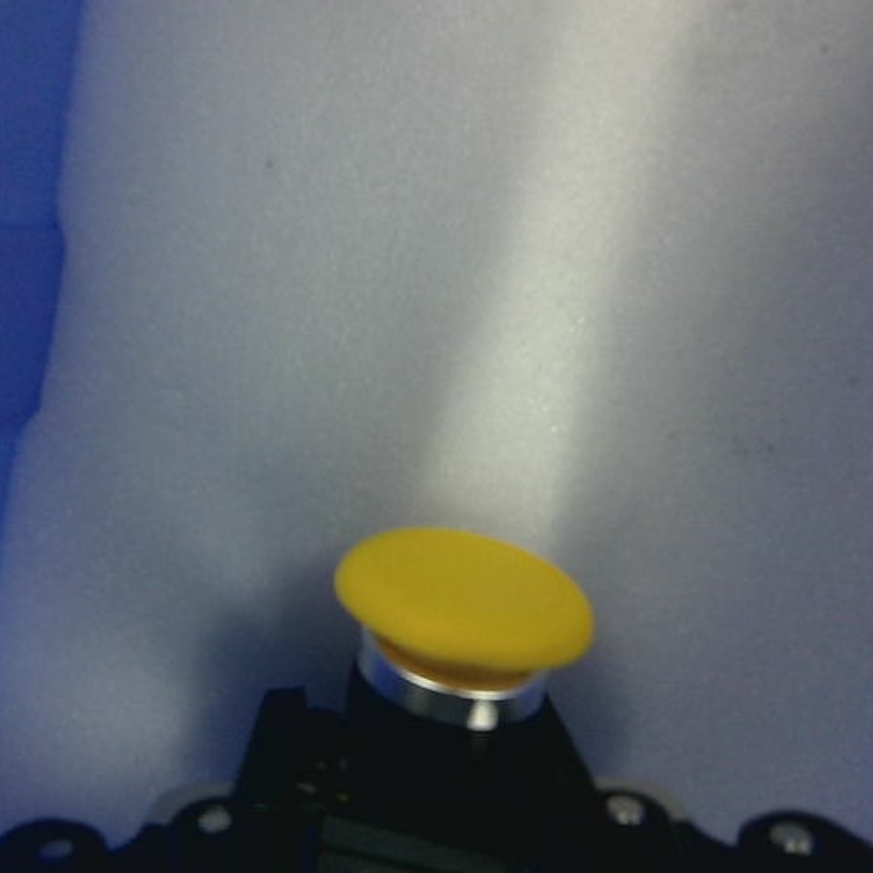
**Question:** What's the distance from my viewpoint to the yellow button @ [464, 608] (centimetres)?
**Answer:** 13.0 cm.

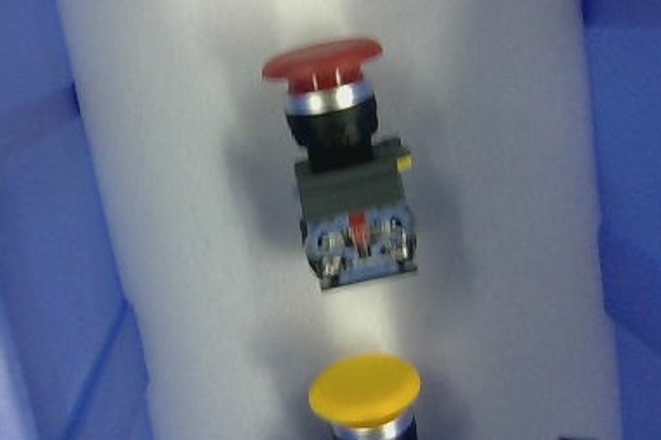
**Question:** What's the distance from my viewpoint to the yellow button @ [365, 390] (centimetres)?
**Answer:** 27.9 cm.

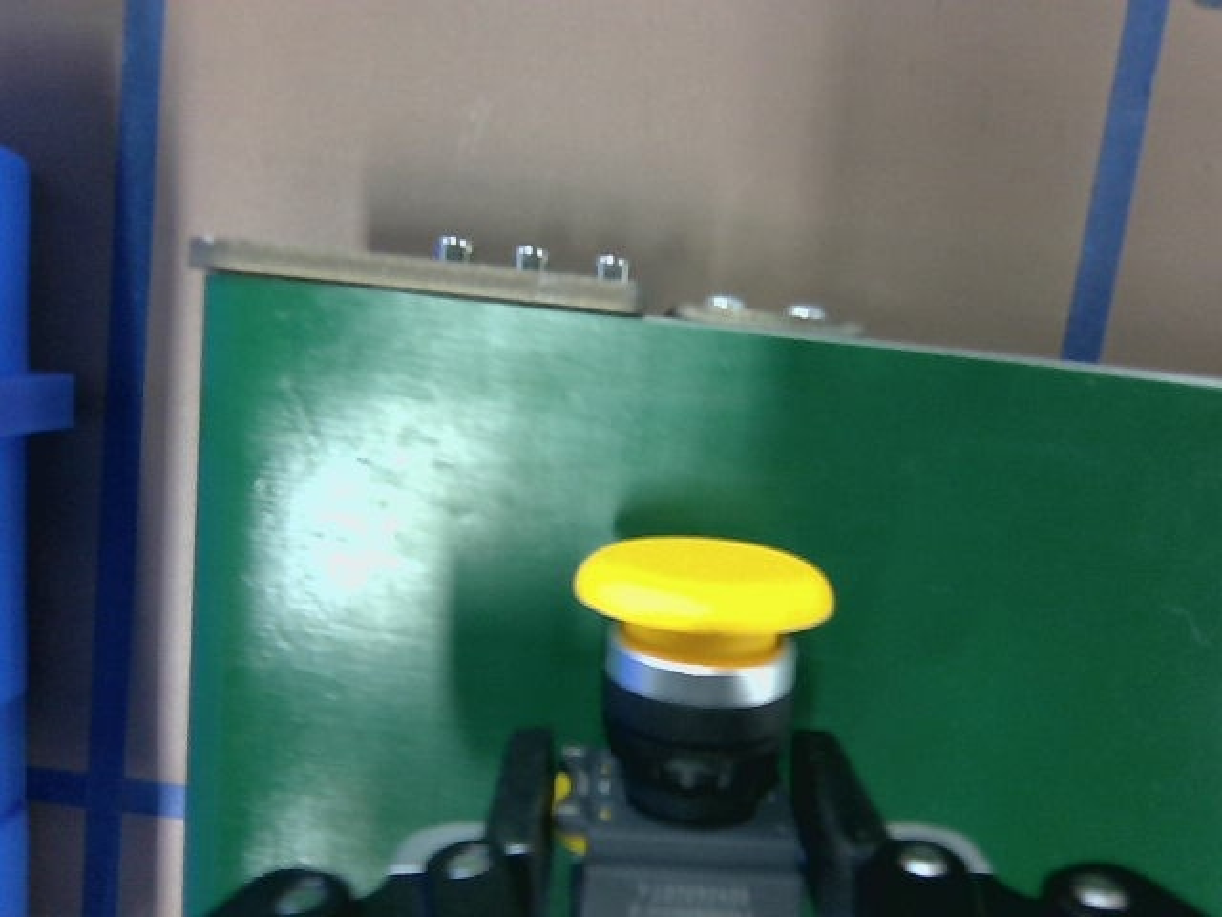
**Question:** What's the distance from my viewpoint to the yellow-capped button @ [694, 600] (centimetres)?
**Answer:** 13.1 cm.

